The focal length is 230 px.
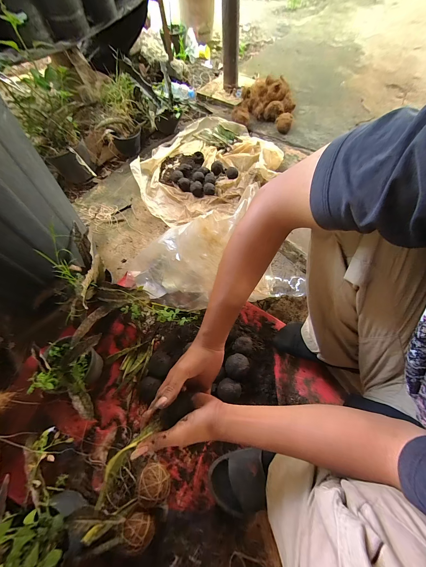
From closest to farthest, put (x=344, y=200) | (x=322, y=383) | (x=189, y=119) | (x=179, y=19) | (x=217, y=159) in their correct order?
(x=344, y=200) < (x=322, y=383) < (x=217, y=159) < (x=189, y=119) < (x=179, y=19)

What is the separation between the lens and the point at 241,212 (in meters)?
0.501

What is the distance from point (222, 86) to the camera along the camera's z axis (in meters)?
1.344

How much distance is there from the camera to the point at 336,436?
29.2 cm

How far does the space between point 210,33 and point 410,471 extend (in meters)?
2.664

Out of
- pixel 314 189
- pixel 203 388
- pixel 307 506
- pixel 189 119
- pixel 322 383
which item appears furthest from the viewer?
pixel 189 119

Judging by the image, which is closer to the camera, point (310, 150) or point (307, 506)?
point (307, 506)

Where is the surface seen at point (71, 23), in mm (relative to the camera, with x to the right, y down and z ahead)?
(-604, -1116, 981)

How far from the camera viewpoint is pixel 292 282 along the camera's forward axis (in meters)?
0.706

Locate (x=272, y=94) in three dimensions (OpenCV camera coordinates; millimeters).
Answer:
(305, -971, 1176)

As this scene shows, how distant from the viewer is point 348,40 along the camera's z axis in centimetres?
163.3

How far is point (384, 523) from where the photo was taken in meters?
0.200

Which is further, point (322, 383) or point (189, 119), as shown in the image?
point (189, 119)

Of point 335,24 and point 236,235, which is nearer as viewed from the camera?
point 236,235

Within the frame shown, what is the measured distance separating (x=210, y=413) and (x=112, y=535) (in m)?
0.344

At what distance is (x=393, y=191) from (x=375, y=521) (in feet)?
0.921

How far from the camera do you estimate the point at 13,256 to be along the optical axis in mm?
538

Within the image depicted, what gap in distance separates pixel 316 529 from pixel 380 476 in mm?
97

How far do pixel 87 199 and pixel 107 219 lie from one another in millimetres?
181

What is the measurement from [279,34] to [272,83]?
1.237 m

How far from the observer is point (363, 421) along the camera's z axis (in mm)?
292

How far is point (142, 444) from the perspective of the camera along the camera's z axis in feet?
0.937

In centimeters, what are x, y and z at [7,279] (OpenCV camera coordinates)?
(-51.2, -1.1, 57.0)
